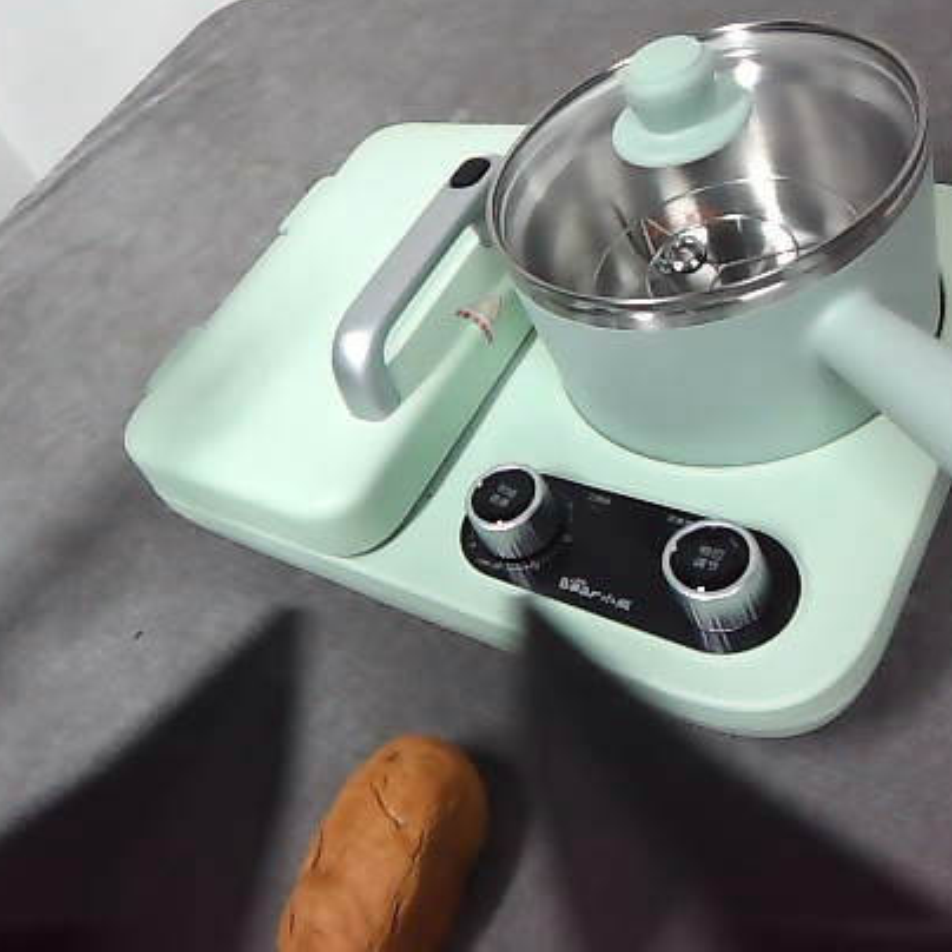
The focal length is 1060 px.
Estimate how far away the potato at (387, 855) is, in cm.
37.6
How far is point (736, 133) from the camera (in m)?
0.37
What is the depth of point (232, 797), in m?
0.09
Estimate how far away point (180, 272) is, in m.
0.78
